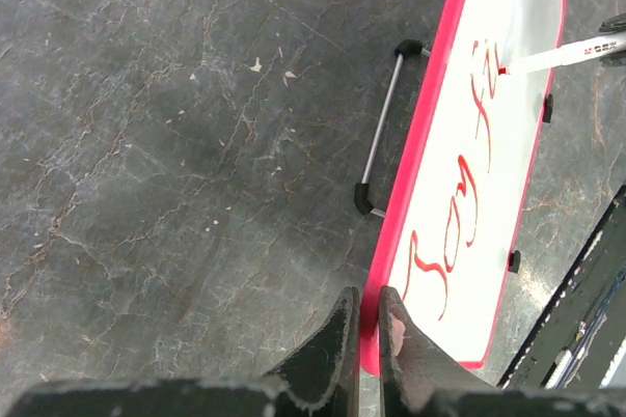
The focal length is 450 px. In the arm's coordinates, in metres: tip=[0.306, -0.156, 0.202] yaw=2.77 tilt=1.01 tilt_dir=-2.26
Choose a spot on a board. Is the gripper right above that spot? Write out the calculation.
Board: at (450, 228)
Where the gripper would land: (253, 279)
Offset right in the image ≈ 0.057 m
Offset up in the image ≈ 0.027 m
Image right, in the arm's axes = (cos(yaw), sin(yaw)) = (cos(2.77), sin(2.77)) = (-0.932, 0.363)
Image up, in the arm's axes = (-sin(yaw), cos(yaw)) = (-0.363, -0.932)
Move = offset right × image right + offset up × image up = 0.057 × (-0.932, 0.363) + 0.027 × (-0.363, -0.932) = (-0.063, -0.004) m
Goal = tip + move = (0.306, -0.156) + (-0.063, -0.004) = (0.243, -0.160) m
Distance to move = √((-0.063)² + (-0.004)²) = 0.063 m
Lined up (within 0.02 m)? 0.063 ≥ 0.02, so no
